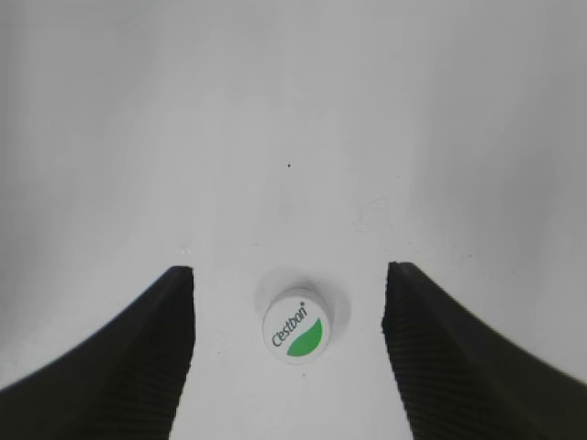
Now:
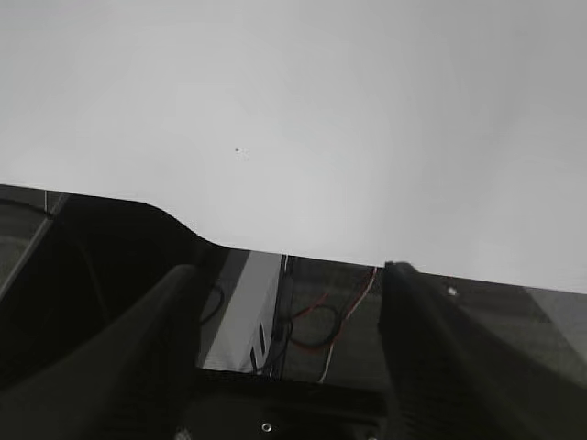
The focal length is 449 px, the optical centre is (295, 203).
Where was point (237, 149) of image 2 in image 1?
out of view
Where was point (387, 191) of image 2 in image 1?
out of view
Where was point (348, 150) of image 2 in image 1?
out of view
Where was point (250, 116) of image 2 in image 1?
out of view
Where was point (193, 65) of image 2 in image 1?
out of view
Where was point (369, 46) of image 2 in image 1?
out of view
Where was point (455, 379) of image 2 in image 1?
on the gripper
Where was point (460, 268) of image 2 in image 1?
out of view
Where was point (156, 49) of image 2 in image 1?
out of view
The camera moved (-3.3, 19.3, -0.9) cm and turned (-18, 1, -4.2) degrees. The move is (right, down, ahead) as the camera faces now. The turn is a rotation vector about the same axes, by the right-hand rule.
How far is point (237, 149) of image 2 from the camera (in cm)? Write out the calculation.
Match in image 1: out of view, so can't triangulate
Depth ≈ 28.8 cm
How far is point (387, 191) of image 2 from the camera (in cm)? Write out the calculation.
Match in image 1: out of view, so can't triangulate
Depth ≈ 28.5 cm
